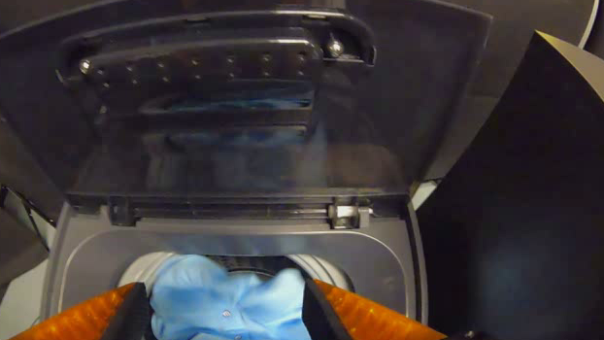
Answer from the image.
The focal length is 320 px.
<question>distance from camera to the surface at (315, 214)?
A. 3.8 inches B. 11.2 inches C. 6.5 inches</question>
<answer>B</answer>
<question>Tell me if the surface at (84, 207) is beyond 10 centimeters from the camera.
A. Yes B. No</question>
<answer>A</answer>
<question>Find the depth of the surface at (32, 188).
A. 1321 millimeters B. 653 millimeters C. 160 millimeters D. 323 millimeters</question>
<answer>B</answer>
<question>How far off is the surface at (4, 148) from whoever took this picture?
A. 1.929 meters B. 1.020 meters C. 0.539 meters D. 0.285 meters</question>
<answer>C</answer>
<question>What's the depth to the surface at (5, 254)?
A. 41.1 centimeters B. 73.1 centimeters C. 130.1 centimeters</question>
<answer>B</answer>
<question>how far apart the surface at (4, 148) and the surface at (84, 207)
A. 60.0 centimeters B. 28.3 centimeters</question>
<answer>A</answer>
